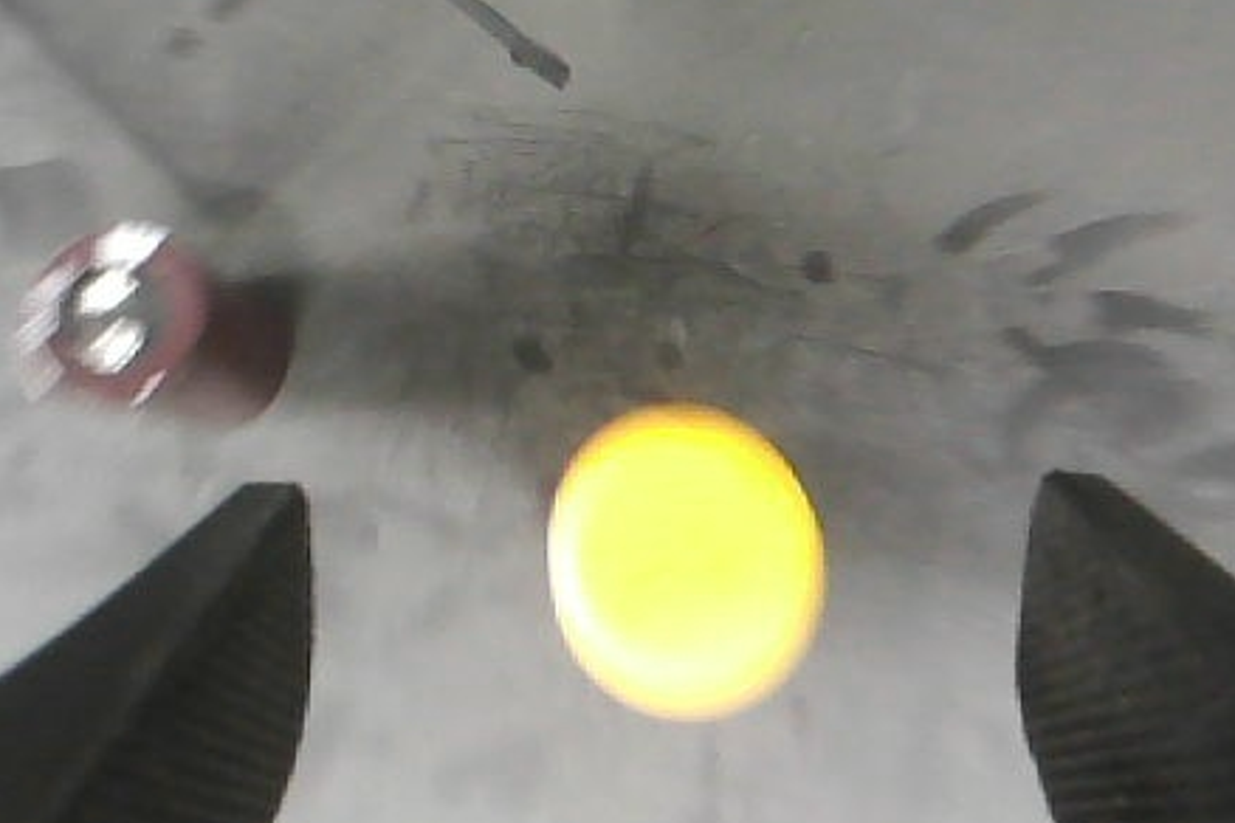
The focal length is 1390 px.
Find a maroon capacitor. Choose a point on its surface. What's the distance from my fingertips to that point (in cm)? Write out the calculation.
Where the fingertips would meet: at (668, 579), depth ≈ 12.0 cm
Maroon capacitor: at (128, 322), depth ≈ 23.2 cm
Forward = object depth - fingertip depth = 23.2 - 12.0 = 11.2 cm
Right of the fingertips ≈ -8.9 cm
Down from the fingertips ≈ -1.5 cm
Total distance = sqrt(forward^2 + right^2 + down^2) = sqrt(11.2^2 + (-8.9)^2 + (-1.5)^2) = 14.4 cm
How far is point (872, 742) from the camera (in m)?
0.261
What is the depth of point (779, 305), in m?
0.281
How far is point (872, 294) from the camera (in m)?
0.282
